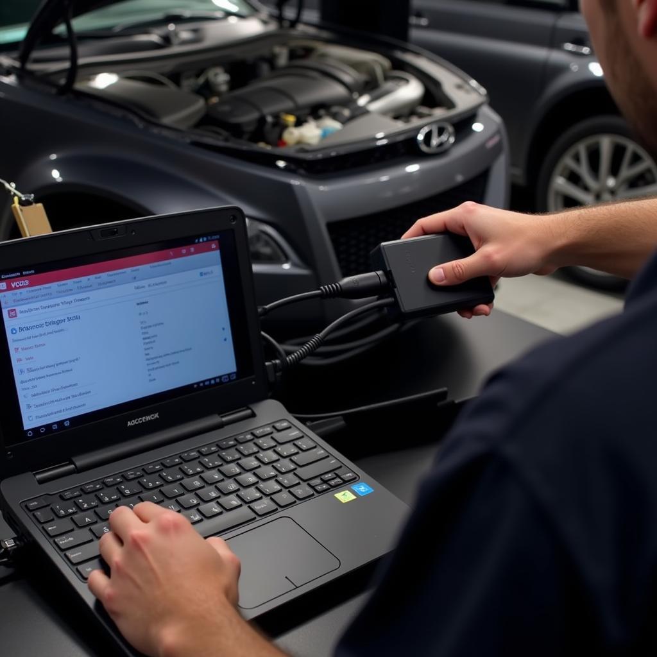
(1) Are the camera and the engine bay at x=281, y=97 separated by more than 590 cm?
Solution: no
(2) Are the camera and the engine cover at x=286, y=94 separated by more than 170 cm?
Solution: yes
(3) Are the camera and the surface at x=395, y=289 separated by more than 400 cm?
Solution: no
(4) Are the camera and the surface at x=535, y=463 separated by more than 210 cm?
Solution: no
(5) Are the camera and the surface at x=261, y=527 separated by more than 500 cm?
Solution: no
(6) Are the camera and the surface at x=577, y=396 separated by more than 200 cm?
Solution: no
